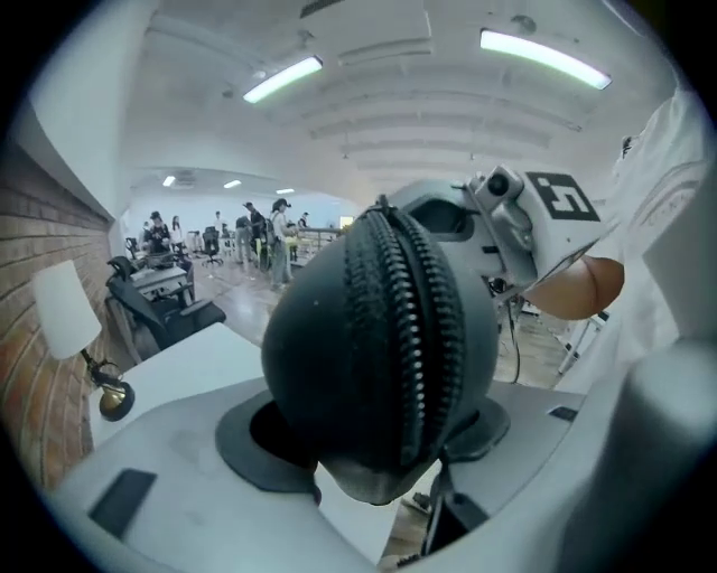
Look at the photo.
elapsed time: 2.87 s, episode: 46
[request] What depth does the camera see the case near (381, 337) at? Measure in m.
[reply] Roughly 0.072 m from the viewpoint.
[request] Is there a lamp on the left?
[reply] Yes, there is a lamp with a white shade on the left.
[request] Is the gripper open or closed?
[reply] Partly open, around a dark object
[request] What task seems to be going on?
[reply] Handling a zippered case
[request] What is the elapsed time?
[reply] 2.87 s
